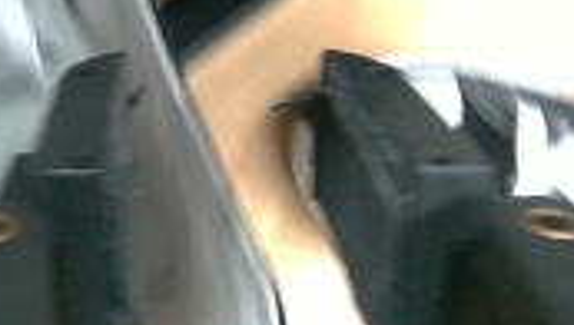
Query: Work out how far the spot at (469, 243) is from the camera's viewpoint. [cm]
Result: Roughly 8.4 cm from the viewpoint.
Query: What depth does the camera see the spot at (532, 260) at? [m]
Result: Around 0.073 m.
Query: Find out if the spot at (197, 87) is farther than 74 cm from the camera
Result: no
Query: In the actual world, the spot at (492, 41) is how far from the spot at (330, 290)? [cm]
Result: Close to 13.5 cm.
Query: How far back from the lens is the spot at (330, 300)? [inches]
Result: About 11.9 in from the camera.
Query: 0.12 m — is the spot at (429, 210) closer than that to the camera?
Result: yes
